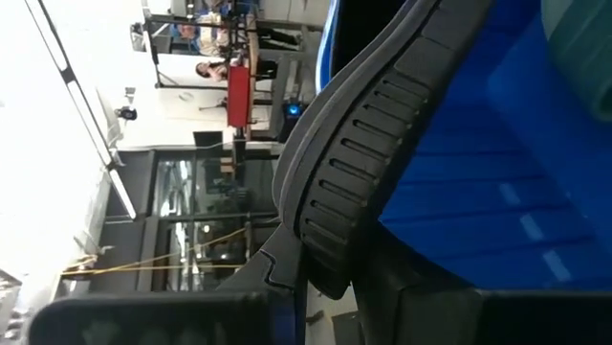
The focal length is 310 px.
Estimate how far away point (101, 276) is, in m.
3.94
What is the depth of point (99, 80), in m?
3.92
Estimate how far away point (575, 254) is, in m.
0.24
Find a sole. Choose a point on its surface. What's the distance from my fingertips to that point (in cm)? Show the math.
Where the fingertips would meet: at (335, 225), depth ~ 10.9 cm
Sole: at (361, 126), depth ~ 7.6 cm
Forward = object depth - fingertip depth = 7.6 - 10.9 = -3.3 cm
Right of the fingertips ~ 0.3 cm
Down from the fingertips ~ -3.0 cm
Distance = sqrt(forward**2 + right**2 + down**2) = sqrt((-3.3)**2 + 0.3**2 + (-3.0)**2) = 4.5 cm
